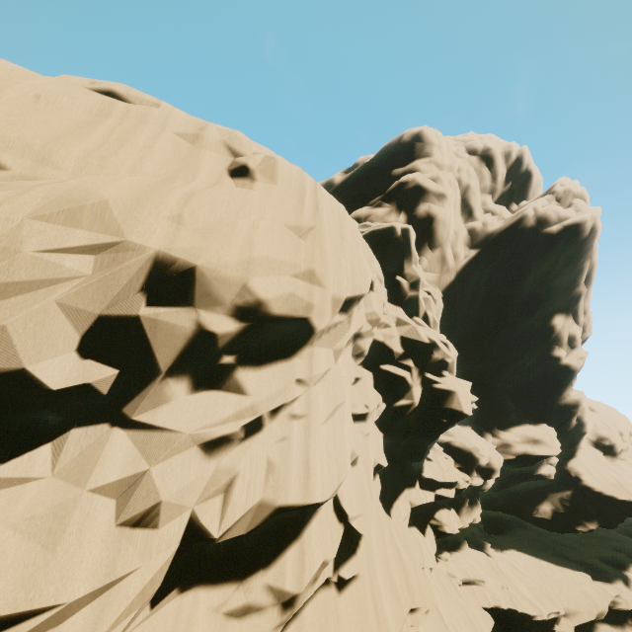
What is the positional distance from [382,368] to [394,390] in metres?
1.16

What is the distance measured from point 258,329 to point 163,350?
70.2 inches

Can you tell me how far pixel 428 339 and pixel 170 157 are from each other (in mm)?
12019

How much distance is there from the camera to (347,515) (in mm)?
8406

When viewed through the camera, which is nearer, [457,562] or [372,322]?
[372,322]

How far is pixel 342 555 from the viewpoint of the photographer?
8.61 m

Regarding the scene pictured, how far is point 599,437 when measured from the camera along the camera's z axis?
34.1 m

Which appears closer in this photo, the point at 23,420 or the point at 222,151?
the point at 23,420

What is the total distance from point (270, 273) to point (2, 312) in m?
3.99

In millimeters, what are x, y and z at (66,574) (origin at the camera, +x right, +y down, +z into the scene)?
(-3145, 3258, 3986)

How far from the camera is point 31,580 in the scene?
3.76 metres

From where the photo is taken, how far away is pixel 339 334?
29.9 ft

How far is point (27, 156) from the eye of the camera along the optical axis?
6.05m

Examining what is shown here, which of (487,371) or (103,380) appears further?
(487,371)

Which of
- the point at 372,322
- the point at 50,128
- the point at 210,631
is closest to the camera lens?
the point at 210,631

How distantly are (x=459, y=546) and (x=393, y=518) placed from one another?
47.4 feet

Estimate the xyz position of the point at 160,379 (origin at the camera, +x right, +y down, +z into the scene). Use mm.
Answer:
(-2617, 1072, 5316)

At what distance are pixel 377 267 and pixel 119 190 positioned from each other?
32.1ft

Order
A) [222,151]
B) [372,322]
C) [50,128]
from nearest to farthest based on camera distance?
[50,128] → [222,151] → [372,322]

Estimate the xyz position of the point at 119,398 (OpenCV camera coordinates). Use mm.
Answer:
(-3201, 1346, 5160)

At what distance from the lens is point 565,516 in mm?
28500

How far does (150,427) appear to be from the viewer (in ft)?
17.1

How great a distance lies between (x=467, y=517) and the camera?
70.8 feet
